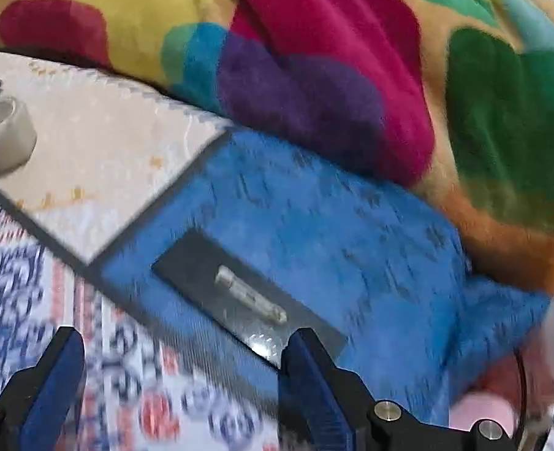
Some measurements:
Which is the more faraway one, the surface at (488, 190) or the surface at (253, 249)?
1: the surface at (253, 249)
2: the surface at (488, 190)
2: the surface at (488, 190)
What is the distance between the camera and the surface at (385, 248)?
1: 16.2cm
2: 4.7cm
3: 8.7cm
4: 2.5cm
1: 16.2cm
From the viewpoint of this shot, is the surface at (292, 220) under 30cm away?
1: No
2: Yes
2: Yes
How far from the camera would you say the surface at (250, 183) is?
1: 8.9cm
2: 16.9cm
2: 16.9cm
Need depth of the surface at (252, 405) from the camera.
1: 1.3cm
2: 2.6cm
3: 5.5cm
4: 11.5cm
4: 11.5cm
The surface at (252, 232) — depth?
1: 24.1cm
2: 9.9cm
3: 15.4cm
3: 15.4cm
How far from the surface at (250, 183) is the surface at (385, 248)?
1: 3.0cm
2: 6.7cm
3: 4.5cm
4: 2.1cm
2: 6.7cm
